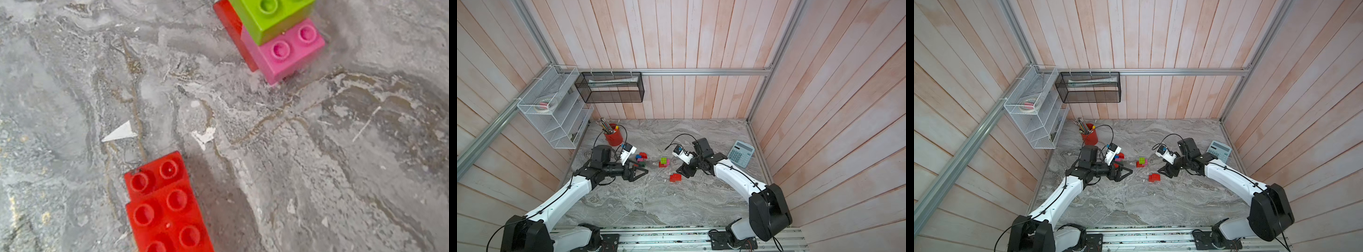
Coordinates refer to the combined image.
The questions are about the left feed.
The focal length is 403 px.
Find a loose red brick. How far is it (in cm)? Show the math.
Location: (171, 226)
Edge pixels: (135, 242), (203, 218)
Apparent size = sqrt((203 - 135)**2 + (242 - 218)**2) = 72 px
Real size ~ 3.2 cm
Depth = focal length * real size / apparent size = 403 * 3.2 / 72 = 17.9 cm
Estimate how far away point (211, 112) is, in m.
0.239
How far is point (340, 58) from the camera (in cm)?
24.7
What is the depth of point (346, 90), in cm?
24.1
